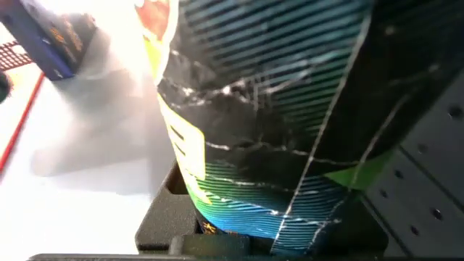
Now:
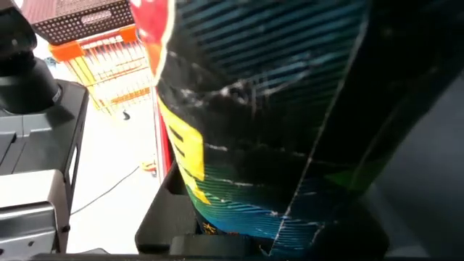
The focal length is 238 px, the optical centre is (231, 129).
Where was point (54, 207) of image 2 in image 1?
out of view
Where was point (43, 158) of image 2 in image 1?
out of view
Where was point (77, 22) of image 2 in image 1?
[9, 52]
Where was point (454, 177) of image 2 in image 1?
out of view
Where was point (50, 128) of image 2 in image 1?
out of view
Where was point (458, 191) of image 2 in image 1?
out of view
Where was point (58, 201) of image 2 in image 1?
out of view
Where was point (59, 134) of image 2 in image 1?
out of view
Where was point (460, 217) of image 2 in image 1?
out of view
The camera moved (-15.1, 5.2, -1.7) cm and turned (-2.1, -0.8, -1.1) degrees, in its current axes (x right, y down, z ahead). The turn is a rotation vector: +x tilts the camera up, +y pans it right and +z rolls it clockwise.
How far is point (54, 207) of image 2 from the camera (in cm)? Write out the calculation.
Same point in image 1: out of view, so can't triangulate
Depth ≈ 30.9 cm
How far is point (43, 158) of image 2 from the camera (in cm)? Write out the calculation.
Same point in image 1: out of view, so can't triangulate
Depth ≈ 35.4 cm
